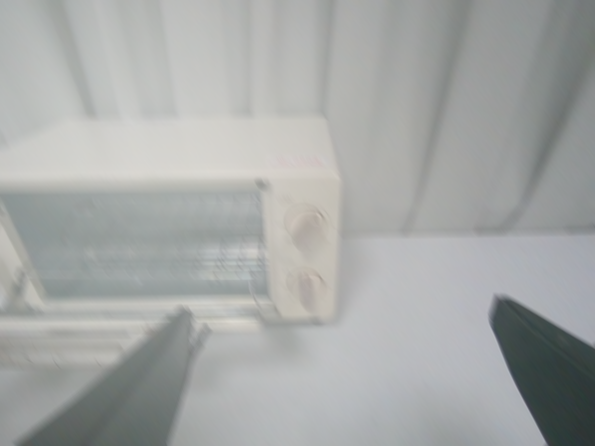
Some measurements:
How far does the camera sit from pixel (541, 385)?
0.082 metres, roughly.

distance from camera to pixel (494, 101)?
Estimated at 0.469 metres.

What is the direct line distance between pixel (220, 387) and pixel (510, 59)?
I'd say 0.499 metres.

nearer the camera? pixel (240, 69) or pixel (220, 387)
It's pixel (220, 387).

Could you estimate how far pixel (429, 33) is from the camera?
Estimated at 0.450 metres.

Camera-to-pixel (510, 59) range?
The camera is 0.439 metres from pixel (510, 59).

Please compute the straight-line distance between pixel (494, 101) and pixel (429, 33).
Somewhere around 0.119 metres.

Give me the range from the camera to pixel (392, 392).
Close to 0.373 metres.

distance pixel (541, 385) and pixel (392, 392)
About 0.322 metres apart.

